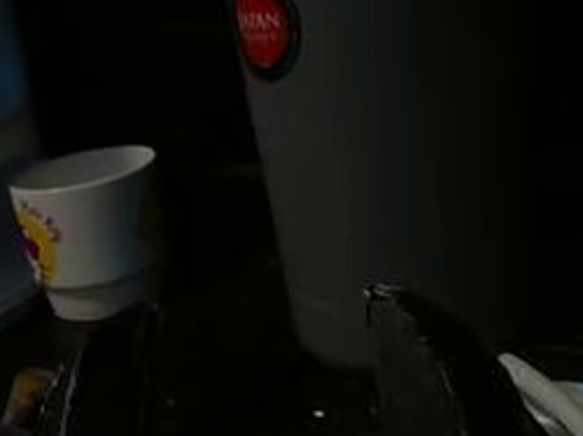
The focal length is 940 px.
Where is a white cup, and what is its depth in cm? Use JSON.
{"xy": [87, 206], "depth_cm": 47.6}
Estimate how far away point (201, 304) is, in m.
0.499
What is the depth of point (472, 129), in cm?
36.2
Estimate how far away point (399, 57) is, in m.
0.351
